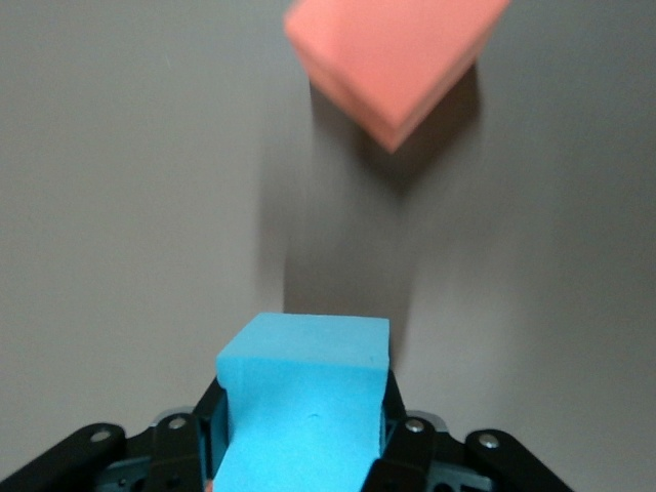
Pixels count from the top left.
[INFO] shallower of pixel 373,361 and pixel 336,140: pixel 373,361
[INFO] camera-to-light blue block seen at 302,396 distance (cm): 13
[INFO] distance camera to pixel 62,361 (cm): 25
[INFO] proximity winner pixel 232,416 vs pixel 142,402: pixel 232,416
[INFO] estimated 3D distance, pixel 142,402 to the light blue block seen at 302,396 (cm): 16
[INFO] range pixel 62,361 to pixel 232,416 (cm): 18
